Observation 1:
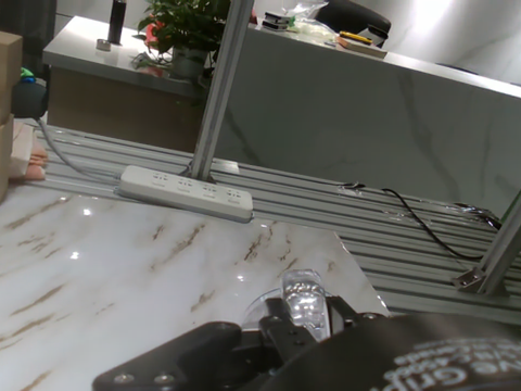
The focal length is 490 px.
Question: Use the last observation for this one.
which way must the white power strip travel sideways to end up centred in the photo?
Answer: Right

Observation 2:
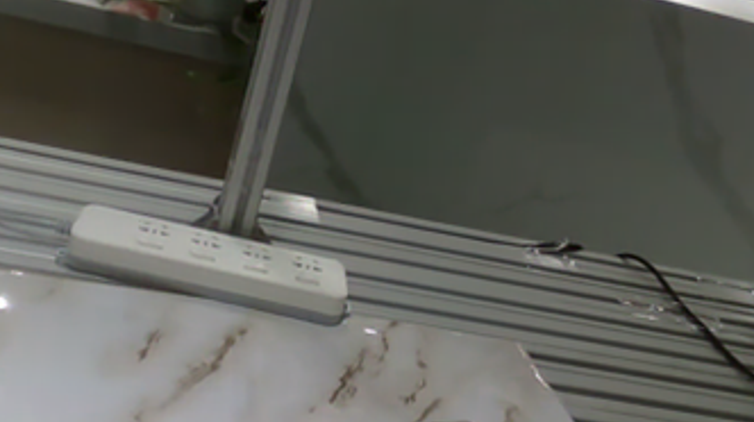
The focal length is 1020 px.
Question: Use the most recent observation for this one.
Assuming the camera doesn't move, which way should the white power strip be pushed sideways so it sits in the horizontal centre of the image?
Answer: Right

